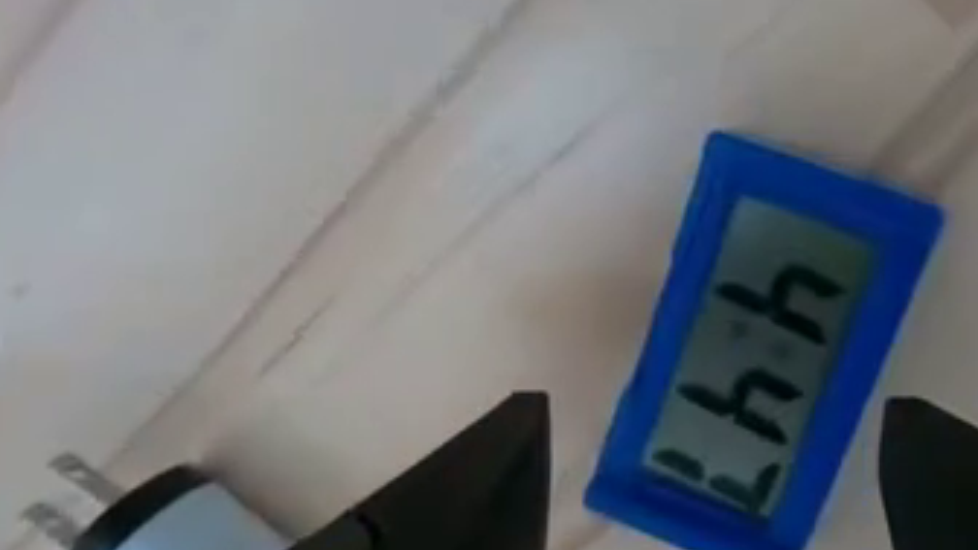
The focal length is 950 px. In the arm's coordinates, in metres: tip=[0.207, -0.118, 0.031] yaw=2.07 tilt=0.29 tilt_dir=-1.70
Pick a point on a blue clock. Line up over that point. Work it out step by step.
Blue clock: pixel (761, 359)
Where the gripper would land: (754, 361)
Gap right in the picture: about 0.001 m
Gap up in the picture: about 0.000 m
Picture right, in the arm's axes = (cos(yaw), sin(yaw)) = (cos(2.07), sin(2.07)) = (-0.479, 0.878)
Picture up, in the arm's axes = (-sin(yaw), cos(yaw)) = (-0.878, -0.479)
Move = gap right * picture right + gap up * picture up = 0.001 * (-0.479, 0.878) + 0.000 * (-0.878, -0.479) = (0.000, 0.001) m
Target = tip + move = (0.207, -0.118) + (0.000, 0.001) = (0.207, -0.117) m
Distance to move = sqrt(0.000^2 + 0.001^2) = 0.001 m
Lined up already (within 0.02 m)? 0.001 < 0.02, so yes
